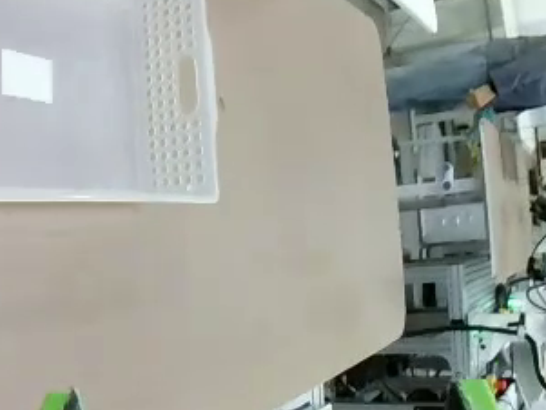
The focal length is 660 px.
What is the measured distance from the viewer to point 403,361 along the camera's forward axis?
2.477 meters

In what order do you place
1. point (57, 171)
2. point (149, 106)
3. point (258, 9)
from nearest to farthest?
point (57, 171) → point (149, 106) → point (258, 9)

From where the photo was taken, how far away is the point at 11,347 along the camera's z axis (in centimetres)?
43.5

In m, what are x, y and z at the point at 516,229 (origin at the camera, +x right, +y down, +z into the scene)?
(1.023, 0.104, 2.644)

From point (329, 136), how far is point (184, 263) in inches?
15.31

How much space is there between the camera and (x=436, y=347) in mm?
2219

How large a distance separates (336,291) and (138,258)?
413 mm

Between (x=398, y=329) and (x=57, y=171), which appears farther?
(x=398, y=329)

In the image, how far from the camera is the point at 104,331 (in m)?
0.519

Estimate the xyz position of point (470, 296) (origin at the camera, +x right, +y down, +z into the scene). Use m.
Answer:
(0.718, 0.332, 2.302)

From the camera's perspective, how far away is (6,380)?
427 millimetres

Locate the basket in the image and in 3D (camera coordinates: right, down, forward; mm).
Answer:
[184,82], at (-78, -107, 566)

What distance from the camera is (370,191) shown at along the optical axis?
3.473 feet

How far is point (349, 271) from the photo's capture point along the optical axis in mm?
953

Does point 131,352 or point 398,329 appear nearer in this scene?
point 131,352

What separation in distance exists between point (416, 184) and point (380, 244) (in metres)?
1.925

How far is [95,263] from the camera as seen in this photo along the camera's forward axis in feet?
1.700

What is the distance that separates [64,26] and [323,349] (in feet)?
1.779
